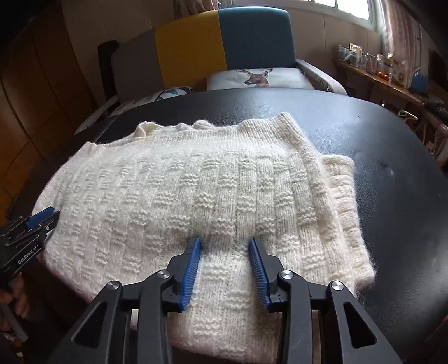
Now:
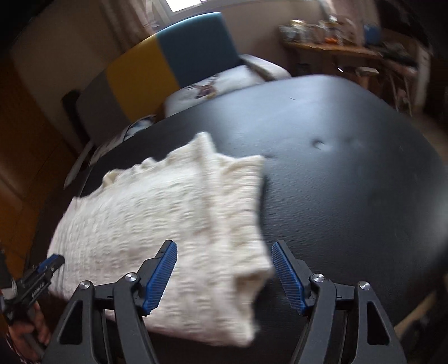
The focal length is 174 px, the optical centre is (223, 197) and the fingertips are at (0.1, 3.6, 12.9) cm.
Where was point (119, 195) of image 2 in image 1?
[161, 149]
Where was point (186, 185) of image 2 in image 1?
[279, 162]
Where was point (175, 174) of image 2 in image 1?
[259, 145]
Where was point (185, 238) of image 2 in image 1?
[286, 230]
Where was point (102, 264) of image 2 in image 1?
[126, 238]
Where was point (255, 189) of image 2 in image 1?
[353, 191]
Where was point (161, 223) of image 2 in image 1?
[247, 202]
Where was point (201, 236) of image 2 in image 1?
[310, 230]
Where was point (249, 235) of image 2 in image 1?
[358, 238]
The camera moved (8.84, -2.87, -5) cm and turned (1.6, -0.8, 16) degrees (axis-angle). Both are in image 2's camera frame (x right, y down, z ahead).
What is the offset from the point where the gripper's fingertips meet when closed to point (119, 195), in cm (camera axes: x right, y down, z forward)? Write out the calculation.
In image 1: (161, 149)
Lens distortion: too large to triangulate
Estimated depth ≈ 22.9 cm
Right of the camera ≈ -15.8 cm
Down from the camera ≈ -0.2 cm
From the fingertips = (right, down, depth) - fingertips = (-15.8, -0.2, 22.9) - (0.1, 3.6, 12.9) = (-15.9, -3.8, 10.0) cm
Between the fingers? no
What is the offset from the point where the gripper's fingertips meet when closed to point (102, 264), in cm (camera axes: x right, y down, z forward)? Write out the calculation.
In image 1: (126, 238)
Lens distortion: too large to triangulate
Estimated depth ≈ 16.1 cm
Right of the camera ≈ -14.6 cm
Down from the camera ≈ 8.1 cm
From the fingertips = (right, down, depth) - fingertips = (-14.6, 8.1, 16.1) - (0.1, 3.6, 12.9) = (-14.7, 4.5, 3.2) cm
Between the fingers? no
